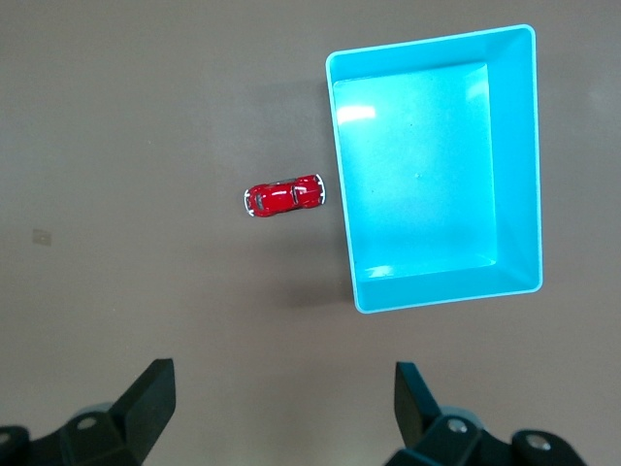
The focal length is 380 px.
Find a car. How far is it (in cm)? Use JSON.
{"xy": [270, 199], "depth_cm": 52.0}
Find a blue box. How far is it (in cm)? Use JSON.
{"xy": [434, 116], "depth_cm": 53.5}
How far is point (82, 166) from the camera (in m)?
0.551
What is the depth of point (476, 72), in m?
0.524
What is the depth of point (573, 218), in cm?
55.7
